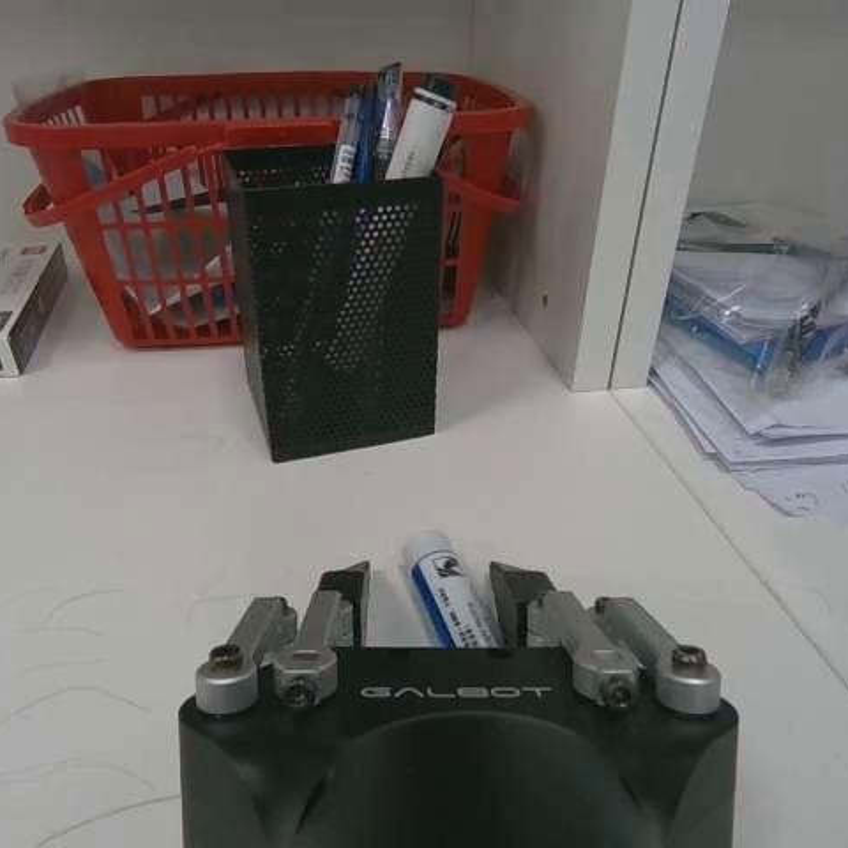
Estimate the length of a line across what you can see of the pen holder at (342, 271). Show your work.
Actual size ≈ 12.8 cm
Edges: (329, 147), (361, 446)
Apparent size = √((361 − 329)² + (446 − 147)²) = 301 px
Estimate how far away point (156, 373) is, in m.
0.347
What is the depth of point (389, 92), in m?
0.276
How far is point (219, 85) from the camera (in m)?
0.437
